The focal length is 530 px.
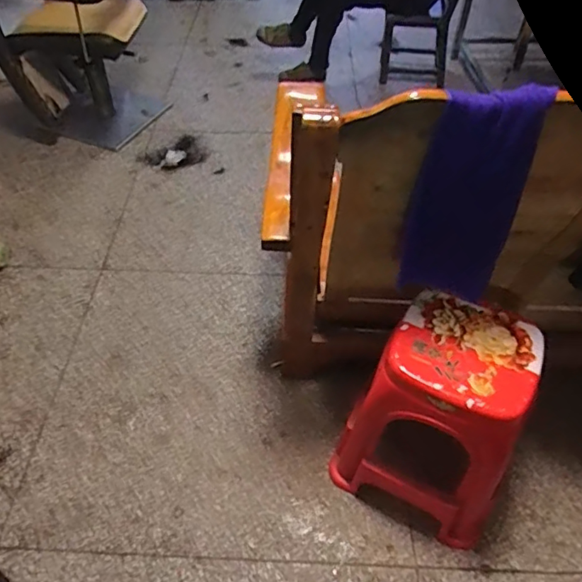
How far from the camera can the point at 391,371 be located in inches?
40.92

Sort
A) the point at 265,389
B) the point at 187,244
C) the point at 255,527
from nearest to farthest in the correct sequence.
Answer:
1. the point at 255,527
2. the point at 265,389
3. the point at 187,244

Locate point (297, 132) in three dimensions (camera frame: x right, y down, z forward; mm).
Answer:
(10, -260, 861)

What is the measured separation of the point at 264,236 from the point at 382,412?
465 millimetres

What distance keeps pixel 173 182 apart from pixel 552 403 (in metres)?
1.617

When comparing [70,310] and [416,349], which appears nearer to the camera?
[416,349]

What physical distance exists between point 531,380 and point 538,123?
0.472 m

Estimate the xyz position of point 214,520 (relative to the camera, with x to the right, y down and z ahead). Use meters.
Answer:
(-0.182, 0.546, 1.246)

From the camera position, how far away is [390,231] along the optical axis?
1.083 m

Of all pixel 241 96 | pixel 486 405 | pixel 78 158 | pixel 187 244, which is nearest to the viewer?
pixel 486 405

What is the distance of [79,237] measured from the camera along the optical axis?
1.906 m

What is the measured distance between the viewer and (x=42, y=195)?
2077 mm

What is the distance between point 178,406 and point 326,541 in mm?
527

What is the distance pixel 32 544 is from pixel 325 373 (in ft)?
2.692

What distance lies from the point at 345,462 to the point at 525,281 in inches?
24.27

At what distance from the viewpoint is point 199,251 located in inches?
74.24

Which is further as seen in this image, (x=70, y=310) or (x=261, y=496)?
(x=70, y=310)

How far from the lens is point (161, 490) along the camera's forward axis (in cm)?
128.0

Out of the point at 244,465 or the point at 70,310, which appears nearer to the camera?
the point at 244,465

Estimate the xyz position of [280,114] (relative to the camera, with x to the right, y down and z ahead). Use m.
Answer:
(-0.030, -0.470, 1.400)

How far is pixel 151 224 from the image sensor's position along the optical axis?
1969mm

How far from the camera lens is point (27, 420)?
4.592ft

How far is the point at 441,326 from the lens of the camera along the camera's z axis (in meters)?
1.084
